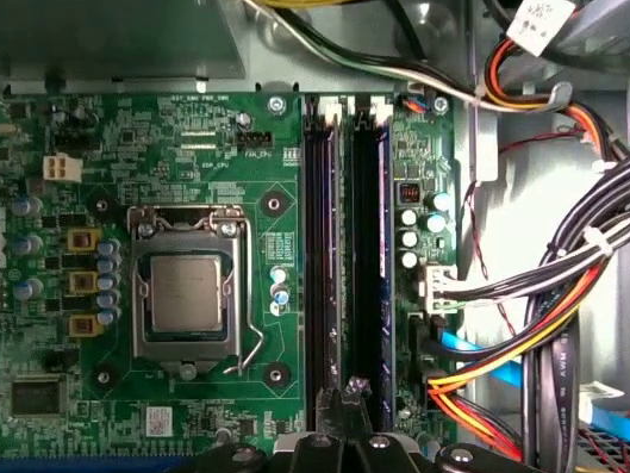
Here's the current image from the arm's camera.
Relative to the camera, the black plastic slot rail @ (x=319, y=291) sits at a depth of 8.1 inches.
Of the spot at (x=624, y=181) and the spot at (x=530, y=190), the more remote from the camera is the spot at (x=530, y=190).
Looking through the camera, the metal-framed socket @ (x=185, y=296) is about 7.9 inches away.
The spot at (x=449, y=179) appears at a camera distance of 8.3 inches.
Seen from the camera, the spot at (x=218, y=118) lies at a depth of 8.1 inches.
The spot at (x=17, y=368) has a depth from the camera of 8.1 inches.
